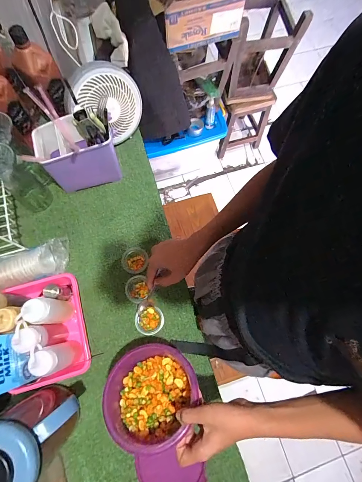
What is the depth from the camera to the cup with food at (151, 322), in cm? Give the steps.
Opposite edges: (149, 305), (149, 336)
True size parallel to the image plane ≈ 7.0 cm
Apparent size = 336 - 305 = 31 px
Focal length ≈ 260 px
Distance from the camera = focal length · true size / apparent size = 260 · 7.0 / 31 = 58.7 cm
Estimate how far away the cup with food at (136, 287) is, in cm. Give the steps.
Opposite edges: (137, 275), (137, 304)
True size parallel to the image plane ≈ 6.9 cm
Apparent size = 304 - 275 = 29 px
Distance from the camera = focal length · true size / apparent size = 260 · 6.9 / 29 = 61.9 cm
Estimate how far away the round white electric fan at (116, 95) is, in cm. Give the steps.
Opposite edges: (69, 78), (138, 126)
True size parallel to the image plane ≈ 22.0 cm
Apparent size = √((138 - 69)² + (126 - 78)²) = 84 px
Distance from the camera = focal length · true size / apparent size = 260 · 22.0 / 84 = 68.1 cm
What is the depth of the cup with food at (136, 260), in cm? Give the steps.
Opposite edges: (121, 260), (147, 260)
True size parallel to the image plane ≈ 6.6 cm
Apparent size = 147 - 121 = 26 px
Distance from the camera = focal length · true size / apparent size = 260 · 6.6 / 26 = 66.0 cm
